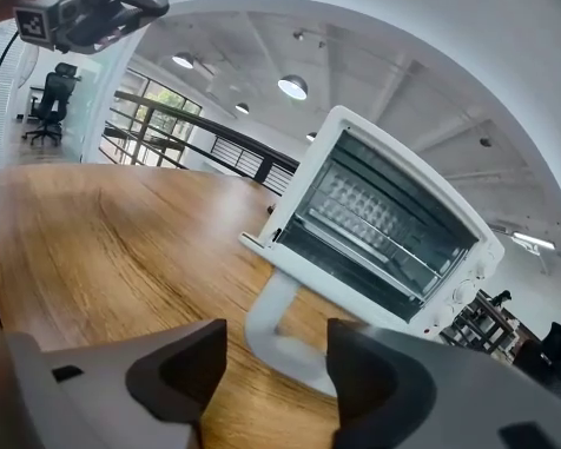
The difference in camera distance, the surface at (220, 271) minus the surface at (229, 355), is 8.9 cm.
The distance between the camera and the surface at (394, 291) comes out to 27.5 cm.
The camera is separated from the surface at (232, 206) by 44.3 cm.
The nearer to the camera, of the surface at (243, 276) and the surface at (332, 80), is the surface at (243, 276).
